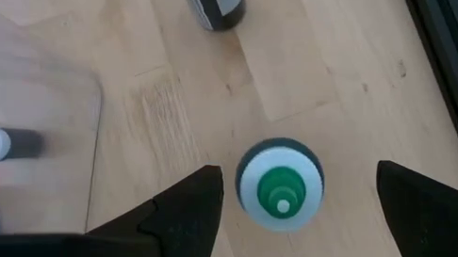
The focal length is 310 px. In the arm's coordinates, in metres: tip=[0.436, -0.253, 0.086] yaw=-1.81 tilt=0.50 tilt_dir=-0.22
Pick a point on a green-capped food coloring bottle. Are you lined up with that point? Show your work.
Green-capped food coloring bottle: pixel (282, 187)
Going straight down, the gripper lands at: (300, 171)
Offset right in the picture ≈ -0.007 m
Offset up in the picture ≈ -0.004 m
Picture right, in the arm's axes = (cos(yaw), sin(yaw)) = (cos(-1.81), sin(-1.81)) = (-0.237, -0.972)
Picture up, in the arm's axes = (-sin(yaw), cos(yaw)) = (0.972, -0.237)
Move = offset right × picture right + offset up × picture up = -0.007 × (-0.237, -0.972) + (-0.004) × (0.972, -0.237) = (-0.002, 0.008) m
Target = tip + move = (0.436, -0.253) + (-0.002, 0.008) = (0.434, -0.245) m
Length of the move = √((-0.002)² + 0.008²) = 0.008 m
Lined up (within 0.02 m)? 0.008 < 0.02, so yes
